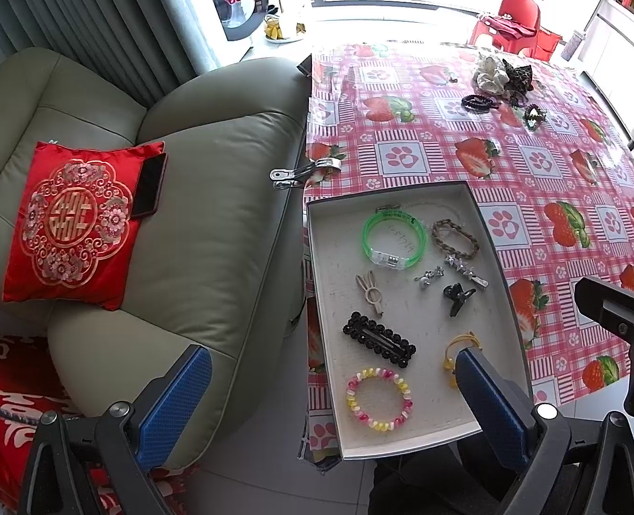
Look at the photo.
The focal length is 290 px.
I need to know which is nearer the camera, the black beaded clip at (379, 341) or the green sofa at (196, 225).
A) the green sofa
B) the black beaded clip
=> B) the black beaded clip
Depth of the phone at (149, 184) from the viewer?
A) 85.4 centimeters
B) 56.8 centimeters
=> B) 56.8 centimeters
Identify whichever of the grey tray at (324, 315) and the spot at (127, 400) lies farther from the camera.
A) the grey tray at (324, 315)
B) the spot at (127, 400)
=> B) the spot at (127, 400)
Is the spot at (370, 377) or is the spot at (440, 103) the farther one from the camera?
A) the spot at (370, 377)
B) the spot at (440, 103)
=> B) the spot at (440, 103)
